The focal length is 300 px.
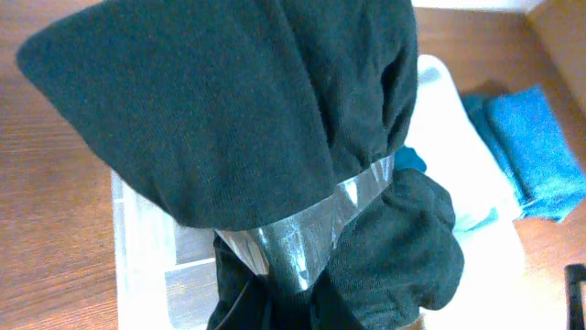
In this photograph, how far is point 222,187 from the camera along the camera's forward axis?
74 mm

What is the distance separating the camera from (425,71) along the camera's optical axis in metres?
0.39

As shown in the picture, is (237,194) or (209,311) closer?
(237,194)

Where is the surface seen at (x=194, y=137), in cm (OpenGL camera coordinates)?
(-2.4, 0.7, -7.1)

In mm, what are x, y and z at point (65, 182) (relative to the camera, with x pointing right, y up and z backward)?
(-256, -19, -329)

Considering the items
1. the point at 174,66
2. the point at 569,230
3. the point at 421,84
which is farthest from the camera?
the point at 569,230

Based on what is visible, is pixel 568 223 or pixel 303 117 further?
pixel 568 223

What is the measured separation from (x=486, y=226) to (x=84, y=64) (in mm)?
511

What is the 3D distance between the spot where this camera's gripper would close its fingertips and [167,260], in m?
0.29

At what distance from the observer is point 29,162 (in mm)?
325

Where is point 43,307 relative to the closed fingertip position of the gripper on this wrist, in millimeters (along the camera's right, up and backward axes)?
(-244, -105, -193)

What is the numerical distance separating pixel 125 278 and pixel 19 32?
0.34 metres

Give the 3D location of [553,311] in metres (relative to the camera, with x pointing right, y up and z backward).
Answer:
(0.423, -0.237, -0.480)

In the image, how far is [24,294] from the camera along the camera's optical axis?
11.29 inches

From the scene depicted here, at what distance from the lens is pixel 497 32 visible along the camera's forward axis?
718 millimetres

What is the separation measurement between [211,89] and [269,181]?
0.087 feet

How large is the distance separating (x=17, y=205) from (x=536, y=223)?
771 millimetres

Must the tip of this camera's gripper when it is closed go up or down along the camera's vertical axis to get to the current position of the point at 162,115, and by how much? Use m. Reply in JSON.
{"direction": "up", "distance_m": 0.045}

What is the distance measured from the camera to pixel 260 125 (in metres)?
0.07

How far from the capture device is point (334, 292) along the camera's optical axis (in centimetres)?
6.8

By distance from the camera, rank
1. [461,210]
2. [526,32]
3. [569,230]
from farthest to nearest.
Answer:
[526,32]
[569,230]
[461,210]

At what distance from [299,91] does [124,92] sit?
0.135ft

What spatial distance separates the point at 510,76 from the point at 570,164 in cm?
24.5

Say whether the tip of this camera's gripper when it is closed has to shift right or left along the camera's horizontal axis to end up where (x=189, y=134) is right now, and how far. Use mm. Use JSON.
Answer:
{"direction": "left", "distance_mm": 24}

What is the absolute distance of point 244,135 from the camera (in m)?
0.07

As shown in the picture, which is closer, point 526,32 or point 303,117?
point 303,117

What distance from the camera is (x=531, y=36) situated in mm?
764
